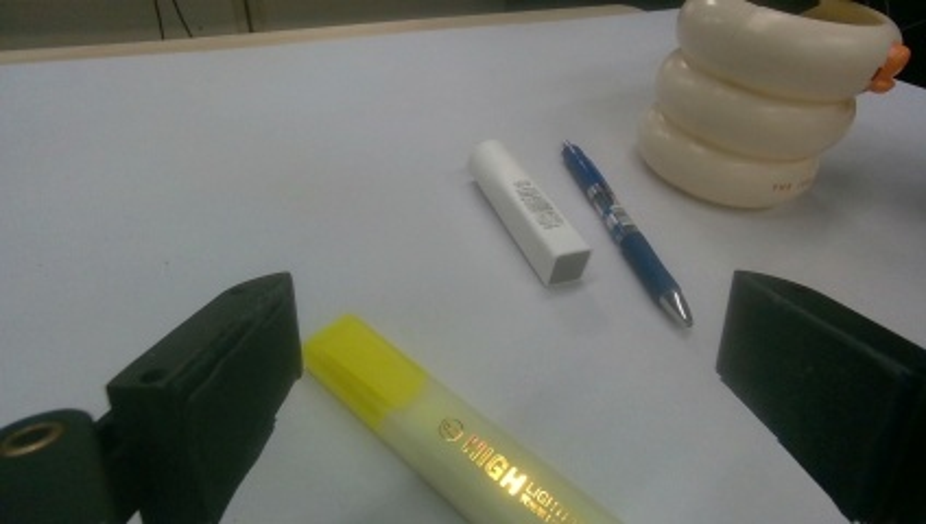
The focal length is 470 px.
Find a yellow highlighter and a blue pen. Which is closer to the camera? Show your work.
Yellow highlighter: pixel (496, 483), depth ≈ 12.6 cm
Blue pen: pixel (638, 252), depth ≈ 21.6 cm
Comparison: 12.6 < 21.6
Closer to the camera: yellow highlighter
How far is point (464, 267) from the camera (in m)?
0.210
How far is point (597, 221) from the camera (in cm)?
24.6
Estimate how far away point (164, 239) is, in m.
0.204
